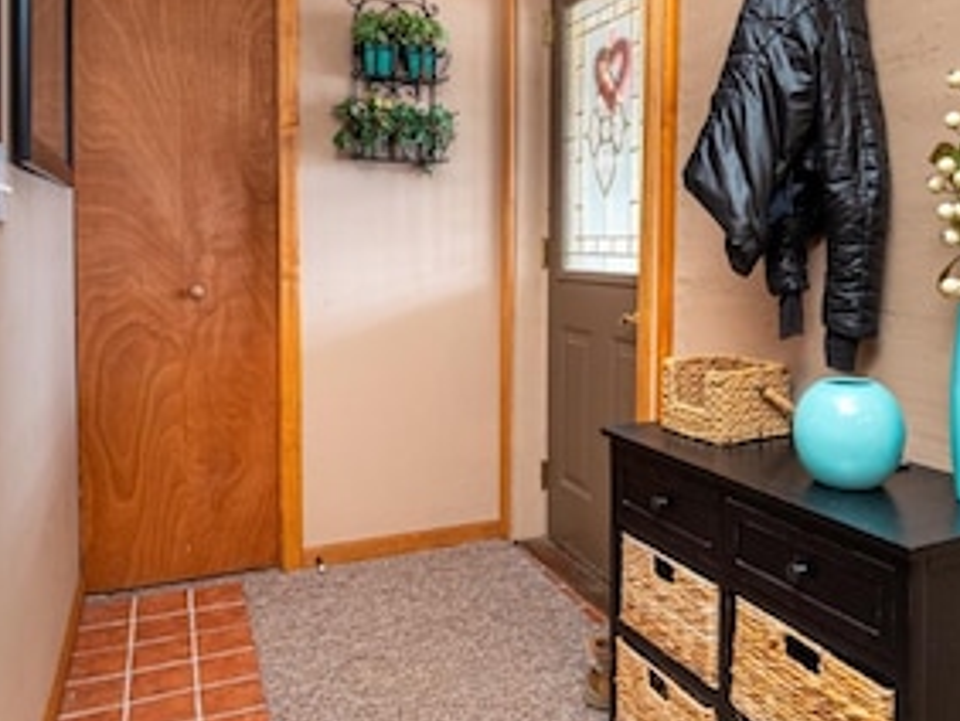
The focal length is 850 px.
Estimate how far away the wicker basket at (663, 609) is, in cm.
168.2
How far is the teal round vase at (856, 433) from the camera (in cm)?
141.4
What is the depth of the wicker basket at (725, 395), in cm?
176.1
